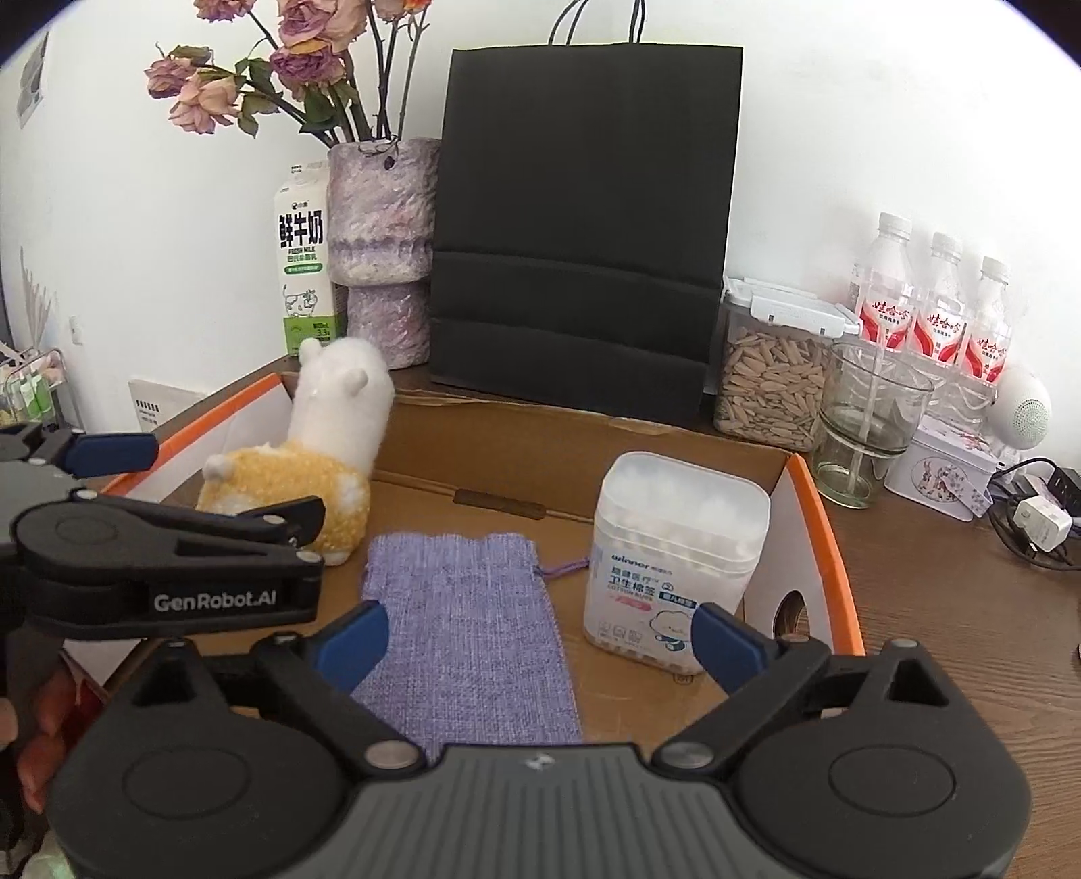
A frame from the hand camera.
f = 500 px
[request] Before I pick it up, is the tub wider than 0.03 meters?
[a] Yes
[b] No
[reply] a
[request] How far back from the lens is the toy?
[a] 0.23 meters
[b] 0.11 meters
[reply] a
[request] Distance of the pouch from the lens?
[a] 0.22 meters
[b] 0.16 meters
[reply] a
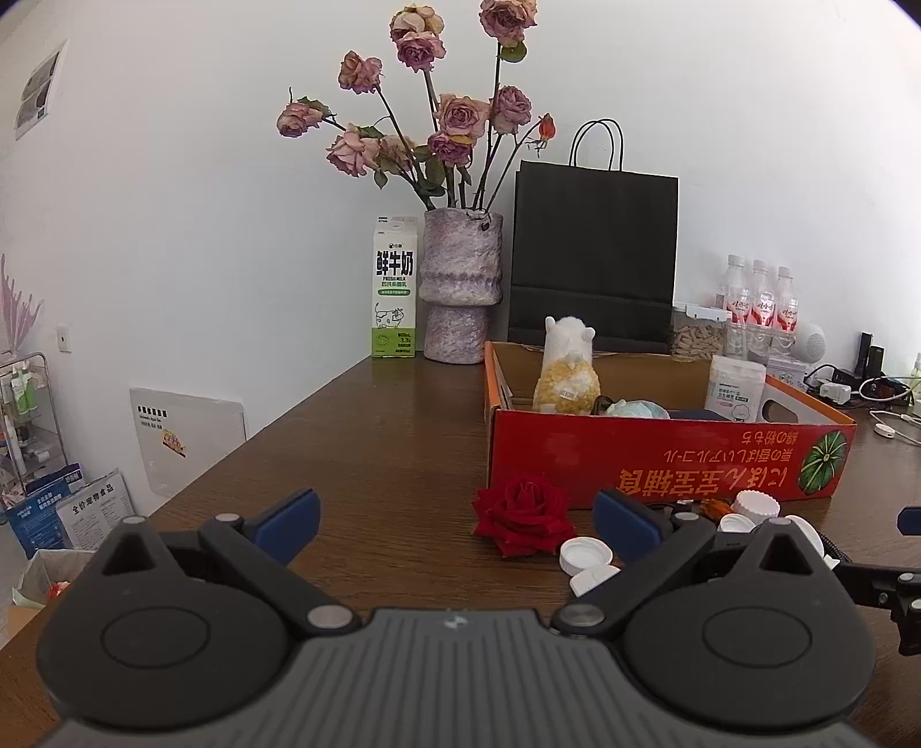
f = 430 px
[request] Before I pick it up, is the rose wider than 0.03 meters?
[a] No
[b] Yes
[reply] b
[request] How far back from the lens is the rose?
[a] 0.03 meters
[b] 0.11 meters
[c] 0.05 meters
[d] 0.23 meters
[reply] d
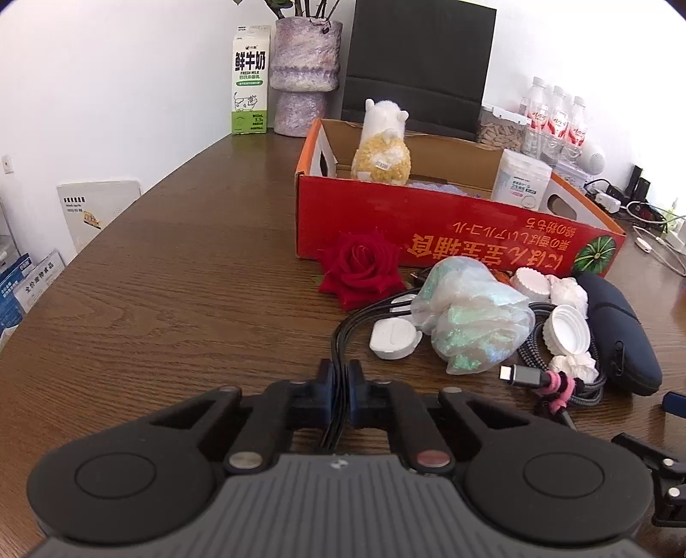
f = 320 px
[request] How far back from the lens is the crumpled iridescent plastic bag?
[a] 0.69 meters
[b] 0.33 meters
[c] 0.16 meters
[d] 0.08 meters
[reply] c
